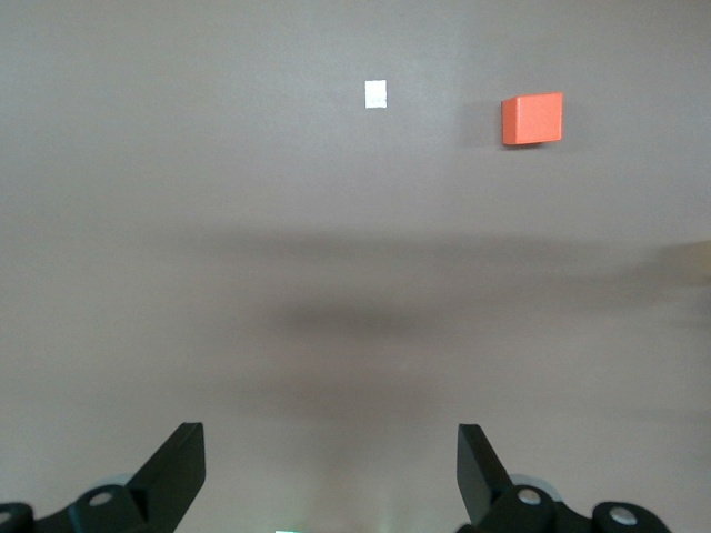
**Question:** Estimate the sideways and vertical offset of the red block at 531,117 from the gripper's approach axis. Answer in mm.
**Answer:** 194 mm right; 201 mm up

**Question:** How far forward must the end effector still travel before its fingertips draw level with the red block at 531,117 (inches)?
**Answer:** 12.3 in

